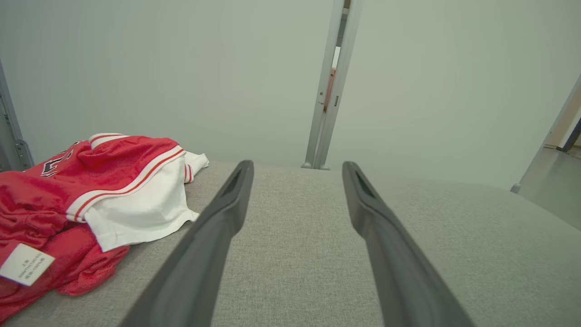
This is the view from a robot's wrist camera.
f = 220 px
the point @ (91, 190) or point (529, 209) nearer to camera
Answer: the point @ (91, 190)
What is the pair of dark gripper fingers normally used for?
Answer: Grasping and holding objects
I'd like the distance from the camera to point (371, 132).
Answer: 81.2 centimeters
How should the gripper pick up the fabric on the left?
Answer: It should pinch a loose fold of the fabric gently and lift it slowly to avoid snagging or stretching it.
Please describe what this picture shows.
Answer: Two dark gripper fingers extend over a grey textured surface with red and white fabric lying on the left and pale panels standing behind.
